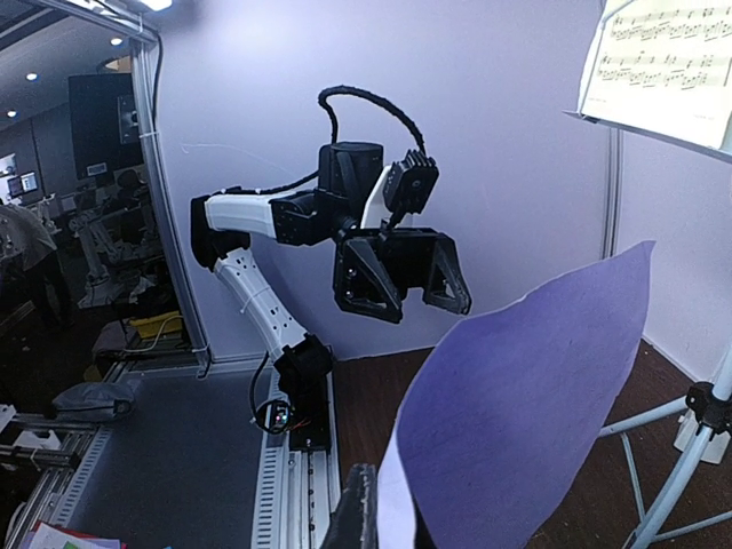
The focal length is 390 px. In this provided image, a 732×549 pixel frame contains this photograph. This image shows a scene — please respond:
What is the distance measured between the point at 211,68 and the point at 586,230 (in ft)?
2.98

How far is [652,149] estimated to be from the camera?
66.7cm

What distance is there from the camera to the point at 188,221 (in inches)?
28.53

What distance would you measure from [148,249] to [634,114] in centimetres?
133.7

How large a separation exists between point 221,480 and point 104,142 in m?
0.72

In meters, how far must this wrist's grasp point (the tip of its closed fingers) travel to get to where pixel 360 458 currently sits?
0.53

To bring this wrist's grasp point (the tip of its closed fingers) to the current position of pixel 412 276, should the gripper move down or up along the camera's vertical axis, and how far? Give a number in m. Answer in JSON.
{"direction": "up", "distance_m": 0.050}

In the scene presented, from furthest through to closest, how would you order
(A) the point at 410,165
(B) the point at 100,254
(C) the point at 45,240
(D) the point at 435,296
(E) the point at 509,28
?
(C) the point at 45,240 → (B) the point at 100,254 → (E) the point at 509,28 → (D) the point at 435,296 → (A) the point at 410,165

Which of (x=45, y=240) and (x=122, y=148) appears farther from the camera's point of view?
(x=45, y=240)

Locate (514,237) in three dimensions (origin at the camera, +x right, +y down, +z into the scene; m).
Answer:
(0.320, -0.078, 0.833)

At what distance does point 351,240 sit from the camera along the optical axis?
32.2cm

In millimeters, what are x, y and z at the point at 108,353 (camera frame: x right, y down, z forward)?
(-1171, 365, 1424)

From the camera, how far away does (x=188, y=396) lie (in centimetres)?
72.8

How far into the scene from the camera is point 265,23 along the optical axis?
1.973 ft

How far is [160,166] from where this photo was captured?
0.67m

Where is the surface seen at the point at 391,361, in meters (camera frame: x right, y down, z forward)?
(0.042, 0.190, 0.804)

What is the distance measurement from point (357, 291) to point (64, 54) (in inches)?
25.82

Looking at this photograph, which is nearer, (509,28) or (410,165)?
(410,165)

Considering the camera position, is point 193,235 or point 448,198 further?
point 448,198

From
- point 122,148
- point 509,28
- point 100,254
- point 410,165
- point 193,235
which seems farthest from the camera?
point 100,254

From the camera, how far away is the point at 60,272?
2.76 metres

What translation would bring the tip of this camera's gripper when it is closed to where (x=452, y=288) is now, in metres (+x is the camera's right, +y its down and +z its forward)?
(0.066, -0.040, 0.232)

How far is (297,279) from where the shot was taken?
795mm

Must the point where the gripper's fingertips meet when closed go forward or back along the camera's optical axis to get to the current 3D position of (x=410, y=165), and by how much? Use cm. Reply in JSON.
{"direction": "forward", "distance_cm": 21.0}

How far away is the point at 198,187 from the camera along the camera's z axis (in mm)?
702

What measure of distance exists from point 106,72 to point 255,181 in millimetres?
444

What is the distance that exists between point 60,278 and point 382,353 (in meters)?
3.44
